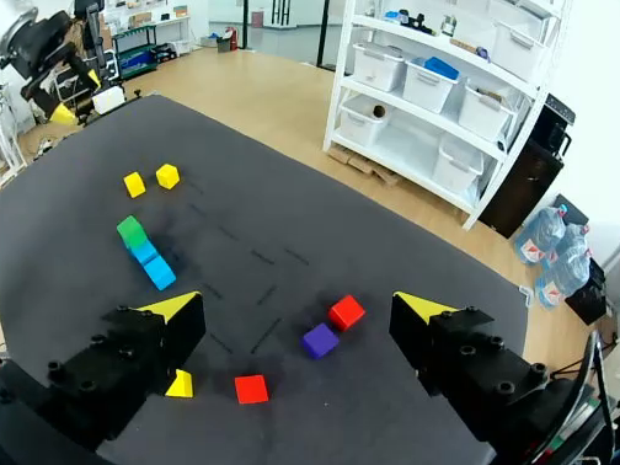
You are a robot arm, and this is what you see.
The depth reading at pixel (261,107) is 2.03 m.
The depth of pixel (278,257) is 0.37 m.
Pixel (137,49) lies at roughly 2.02 m from the camera.
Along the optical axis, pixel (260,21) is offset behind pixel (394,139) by 1.10 m.
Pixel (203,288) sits 0.32 m from the camera.
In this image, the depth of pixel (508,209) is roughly 1.29 m.
